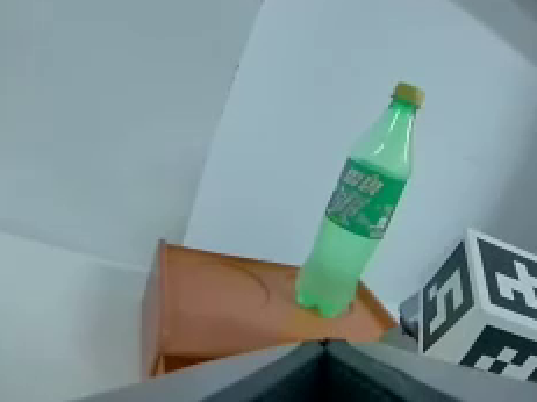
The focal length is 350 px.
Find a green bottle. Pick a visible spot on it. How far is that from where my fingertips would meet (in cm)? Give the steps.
Where the fingertips would meet: at (342, 337), depth ≈ 11.0 cm
Green bottle: at (373, 180), depth ≈ 30.5 cm
Ahead = object depth - fingertip depth = 30.5 - 11.0 = 19.5 cm
Right of the fingertips ≈ 4.0 cm
Down from the fingertips ≈ -5.0 cm
Total distance = √(ahead² + right² + down²) = √(19.5² + 4.0² + (-5.0)²) = 20.5 cm
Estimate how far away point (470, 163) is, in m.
0.79
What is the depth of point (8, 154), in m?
0.32
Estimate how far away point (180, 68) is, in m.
0.36
